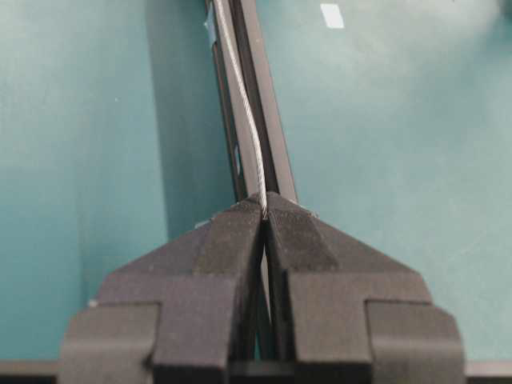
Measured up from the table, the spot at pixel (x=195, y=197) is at 0.0 centimetres.
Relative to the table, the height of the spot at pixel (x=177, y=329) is 14.3 centimetres.
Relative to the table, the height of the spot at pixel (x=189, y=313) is 14.2 centimetres.
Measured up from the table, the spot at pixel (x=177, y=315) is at 14.2 centimetres.
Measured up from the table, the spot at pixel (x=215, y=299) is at 14.1 centimetres.
